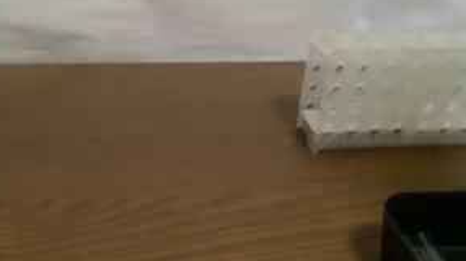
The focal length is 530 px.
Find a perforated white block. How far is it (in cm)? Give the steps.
Location: (400, 92)
Opposite edges: (410, 36), (414, 143)
Size in pixels = √((414 − 410)² + (143 − 36)²) = 107 px
Physical size ≈ 9.8 cm
Depth = focal length × physical size ÷ size in pixels = 530 × 9.8 ÷ 107 = 48.5 cm
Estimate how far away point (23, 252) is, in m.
0.35
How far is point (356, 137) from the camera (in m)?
0.47
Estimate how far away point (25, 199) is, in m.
0.40
